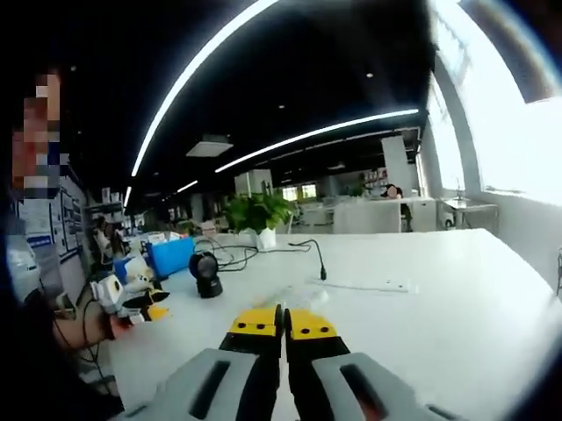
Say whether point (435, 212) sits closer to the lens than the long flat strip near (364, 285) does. No.
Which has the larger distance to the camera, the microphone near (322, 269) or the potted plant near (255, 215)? The potted plant.
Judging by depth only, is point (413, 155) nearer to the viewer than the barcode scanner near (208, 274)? No.
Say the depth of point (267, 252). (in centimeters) 92.7 centimeters.
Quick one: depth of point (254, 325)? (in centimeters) 7.6 centimeters.
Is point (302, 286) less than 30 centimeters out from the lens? No.
